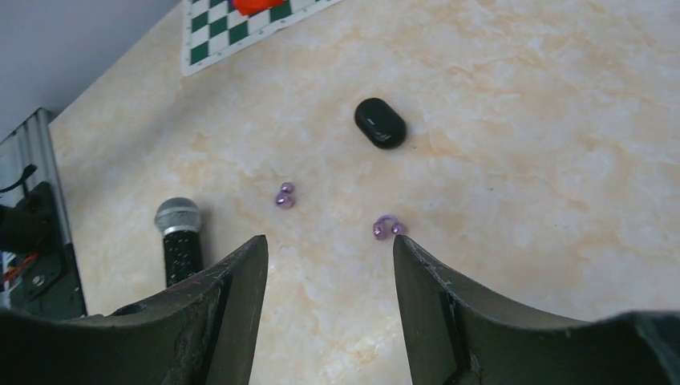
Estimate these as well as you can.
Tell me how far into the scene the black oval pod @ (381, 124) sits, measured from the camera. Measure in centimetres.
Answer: roughly 35.4 centimetres
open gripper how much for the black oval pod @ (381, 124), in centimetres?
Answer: roughly 3.8 centimetres
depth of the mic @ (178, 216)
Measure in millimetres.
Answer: roughly 384 millimetres
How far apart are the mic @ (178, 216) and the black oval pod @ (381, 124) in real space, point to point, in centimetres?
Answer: roughly 24.3 centimetres
